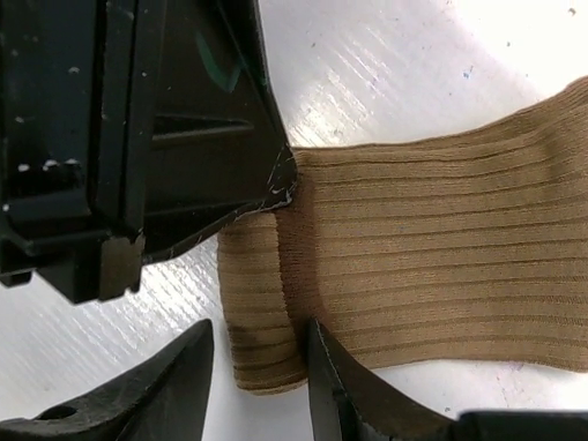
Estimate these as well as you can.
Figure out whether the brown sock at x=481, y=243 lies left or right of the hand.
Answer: Right
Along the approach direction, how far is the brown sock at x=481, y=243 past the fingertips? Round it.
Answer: 1 inch
